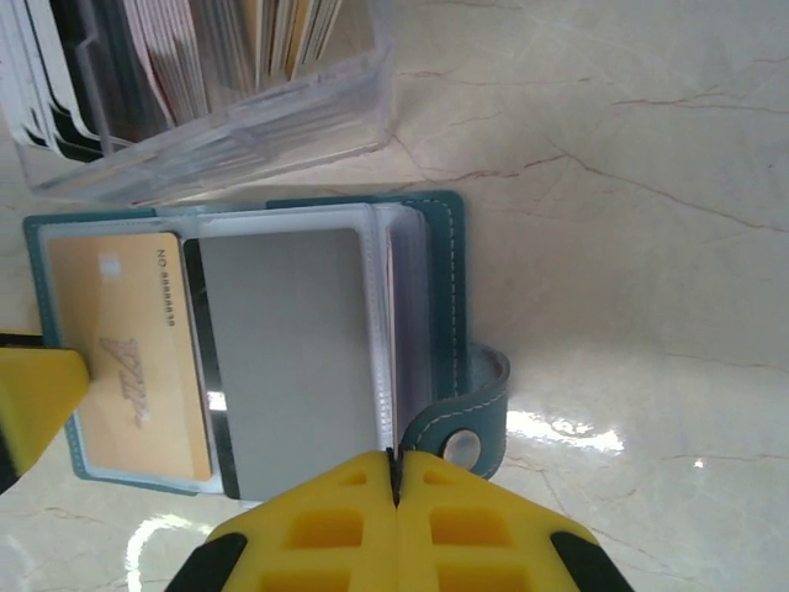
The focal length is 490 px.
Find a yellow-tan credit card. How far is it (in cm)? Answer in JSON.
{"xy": [118, 295], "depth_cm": 16.0}
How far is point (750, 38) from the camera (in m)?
0.103
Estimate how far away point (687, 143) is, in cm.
11.0
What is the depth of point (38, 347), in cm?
18.0
